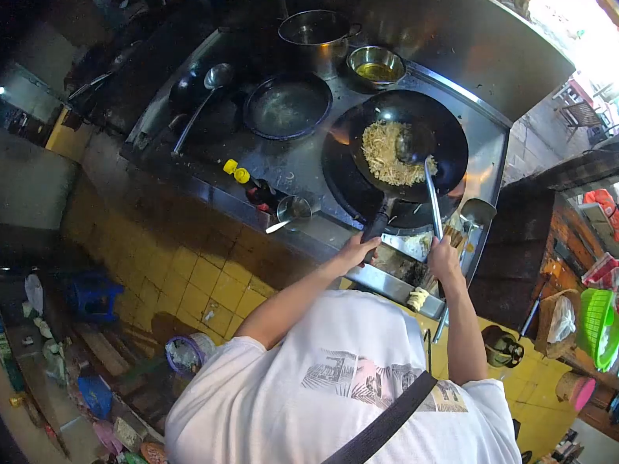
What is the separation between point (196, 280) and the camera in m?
1.544

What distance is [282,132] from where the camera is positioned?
0.757m

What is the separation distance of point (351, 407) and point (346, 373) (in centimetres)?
4.4

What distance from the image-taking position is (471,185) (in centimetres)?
68.7

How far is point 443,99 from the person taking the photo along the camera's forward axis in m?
0.729

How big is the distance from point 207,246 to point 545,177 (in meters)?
1.917

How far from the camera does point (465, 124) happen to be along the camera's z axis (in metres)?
0.717

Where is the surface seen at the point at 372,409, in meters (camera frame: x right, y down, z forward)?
(0.052, 0.155, 0.164)

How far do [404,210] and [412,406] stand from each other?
0.552m

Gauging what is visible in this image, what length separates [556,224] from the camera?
1.724 ft

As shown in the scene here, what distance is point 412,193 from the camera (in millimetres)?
654

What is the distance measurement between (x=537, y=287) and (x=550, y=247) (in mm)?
157

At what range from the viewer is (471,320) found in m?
0.357

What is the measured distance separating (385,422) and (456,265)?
1.263 ft

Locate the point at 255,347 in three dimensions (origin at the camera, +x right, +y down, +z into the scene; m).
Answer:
(-0.080, 0.164, 0.311)

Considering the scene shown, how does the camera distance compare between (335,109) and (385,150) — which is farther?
(335,109)

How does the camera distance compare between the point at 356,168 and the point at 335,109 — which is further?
the point at 335,109

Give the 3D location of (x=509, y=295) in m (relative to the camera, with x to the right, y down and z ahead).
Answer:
(0.716, 0.221, 0.628)

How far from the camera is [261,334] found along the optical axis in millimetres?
367

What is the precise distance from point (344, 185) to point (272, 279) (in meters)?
0.946
